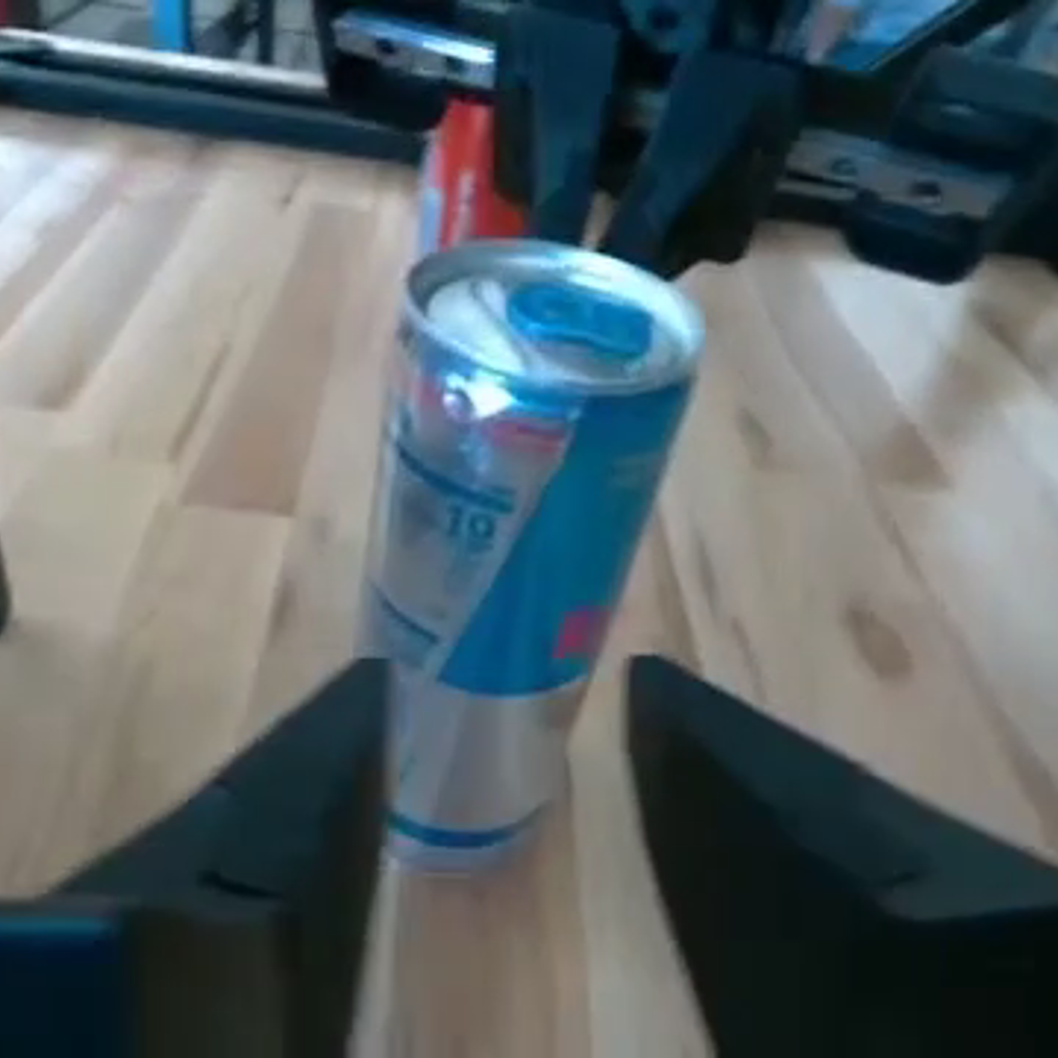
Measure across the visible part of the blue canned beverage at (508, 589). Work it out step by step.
Actual span ~ 13.7 cm
Edges: (463, 868), (564, 247)
Span in pixels = sqrt((564 - 463)**2 + (868 - 247)**2) = 629 px
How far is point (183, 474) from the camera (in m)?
0.333
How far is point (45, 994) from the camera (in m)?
0.036
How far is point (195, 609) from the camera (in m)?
0.283
